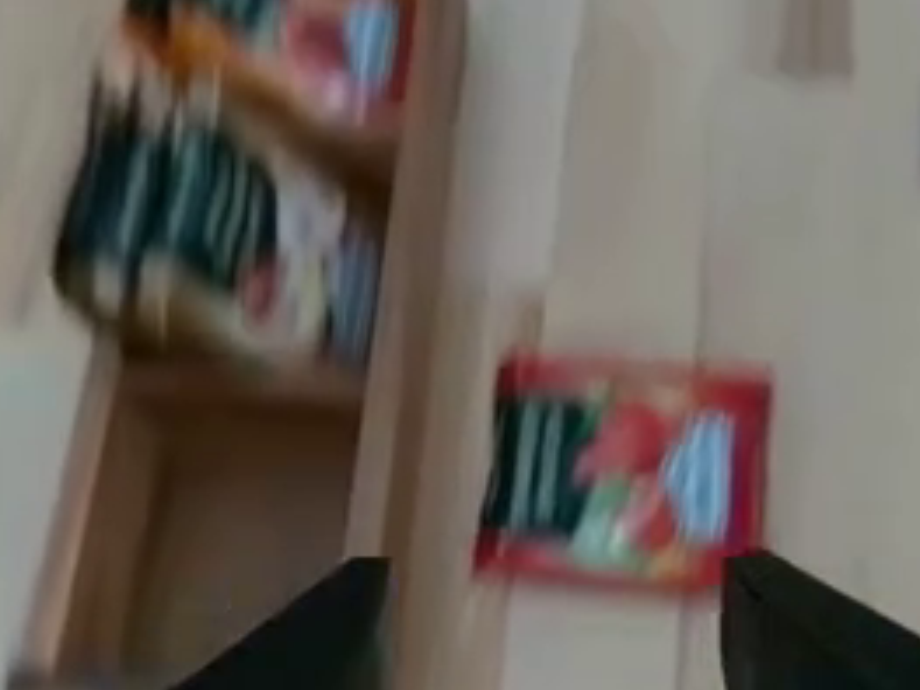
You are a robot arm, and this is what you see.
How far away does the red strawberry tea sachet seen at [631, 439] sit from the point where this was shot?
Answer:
~30.7 cm
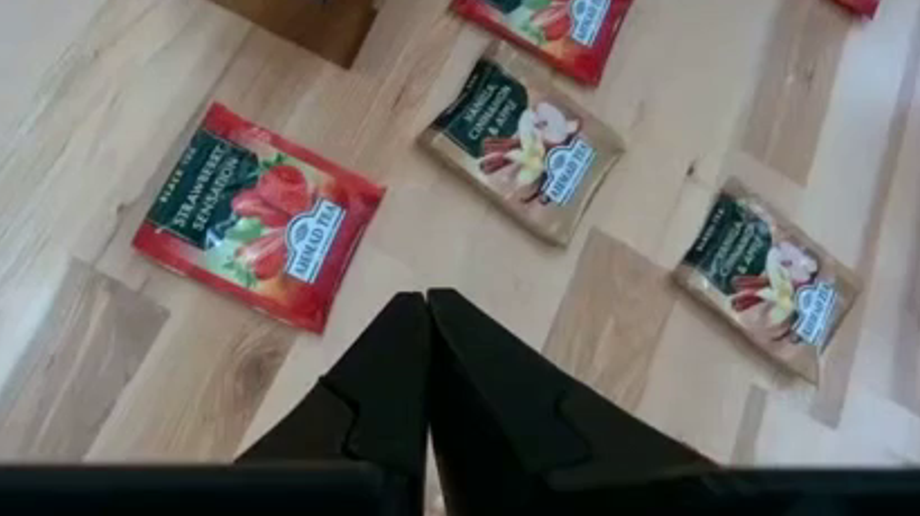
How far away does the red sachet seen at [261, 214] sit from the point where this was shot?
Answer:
~27.3 cm
